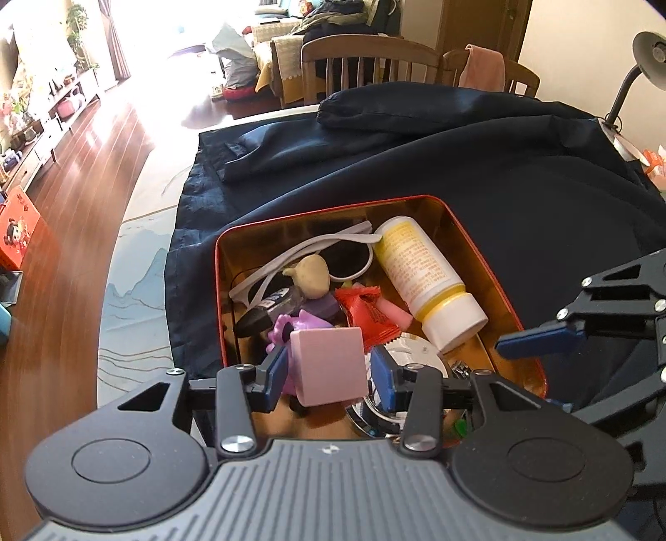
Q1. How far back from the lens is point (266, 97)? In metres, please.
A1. 2.067 m

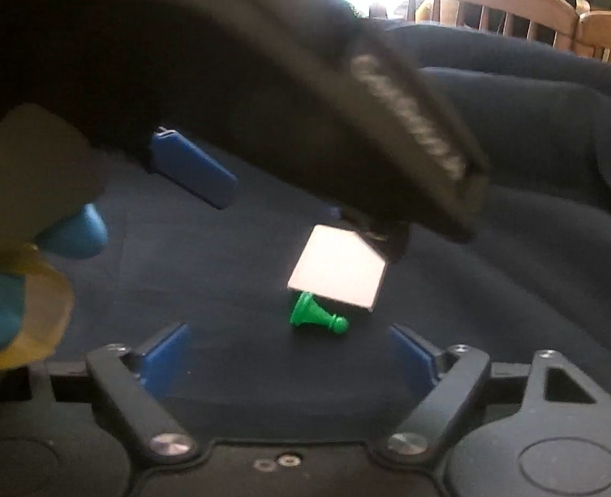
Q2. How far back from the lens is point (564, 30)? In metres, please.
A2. 0.554 m

